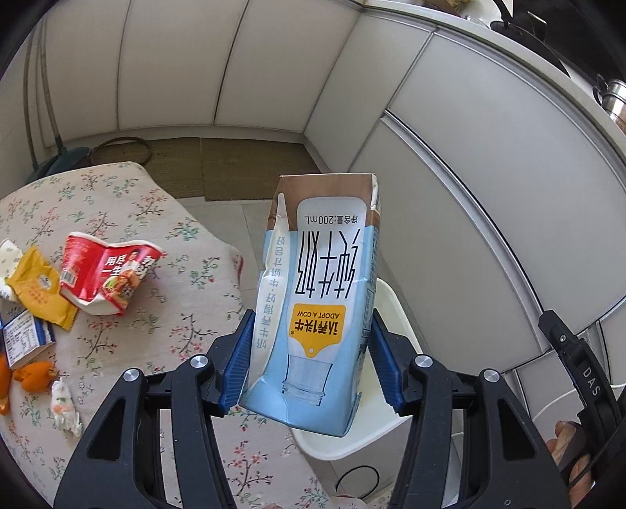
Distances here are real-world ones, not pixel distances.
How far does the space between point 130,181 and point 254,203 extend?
467 millimetres

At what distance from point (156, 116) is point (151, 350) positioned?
880mm

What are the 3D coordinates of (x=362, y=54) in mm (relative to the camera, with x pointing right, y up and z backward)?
(173, 693, -604)

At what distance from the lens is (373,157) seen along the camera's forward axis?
66.7 cm

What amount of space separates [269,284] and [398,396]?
0.240 feet

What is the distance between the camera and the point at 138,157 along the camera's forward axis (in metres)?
0.675

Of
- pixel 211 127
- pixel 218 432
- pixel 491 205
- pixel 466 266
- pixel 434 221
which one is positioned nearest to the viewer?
pixel 218 432

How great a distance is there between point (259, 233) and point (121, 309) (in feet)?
1.760

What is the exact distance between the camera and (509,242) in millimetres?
361

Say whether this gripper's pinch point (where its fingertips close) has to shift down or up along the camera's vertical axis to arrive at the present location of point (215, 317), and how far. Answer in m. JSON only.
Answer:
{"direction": "down", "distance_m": 0.036}

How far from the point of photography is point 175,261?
0.276 m

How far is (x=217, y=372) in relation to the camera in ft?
0.236

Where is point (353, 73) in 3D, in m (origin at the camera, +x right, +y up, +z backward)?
(0.142, 0.646, -0.666)

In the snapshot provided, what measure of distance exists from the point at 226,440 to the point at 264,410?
16.8cm

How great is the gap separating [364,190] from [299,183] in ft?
0.099

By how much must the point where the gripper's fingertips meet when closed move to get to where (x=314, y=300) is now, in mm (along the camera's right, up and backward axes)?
(1, 16, 30)

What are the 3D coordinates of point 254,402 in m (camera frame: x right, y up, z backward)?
(-0.026, -0.064, -0.090)

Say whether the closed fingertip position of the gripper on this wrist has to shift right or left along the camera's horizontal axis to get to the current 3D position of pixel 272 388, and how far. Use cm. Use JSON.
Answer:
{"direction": "left", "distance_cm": 1.7}

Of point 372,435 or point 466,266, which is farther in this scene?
point 466,266

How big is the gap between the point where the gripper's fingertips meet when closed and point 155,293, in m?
0.218

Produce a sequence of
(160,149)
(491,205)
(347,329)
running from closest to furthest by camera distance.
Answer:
(347,329)
(491,205)
(160,149)

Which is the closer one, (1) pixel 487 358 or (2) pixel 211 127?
(1) pixel 487 358

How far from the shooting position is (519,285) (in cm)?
34.5

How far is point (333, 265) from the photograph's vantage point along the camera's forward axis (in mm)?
101

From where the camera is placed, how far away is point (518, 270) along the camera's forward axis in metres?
0.342

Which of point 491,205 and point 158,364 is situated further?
point 491,205

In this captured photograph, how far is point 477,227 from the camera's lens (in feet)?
1.382
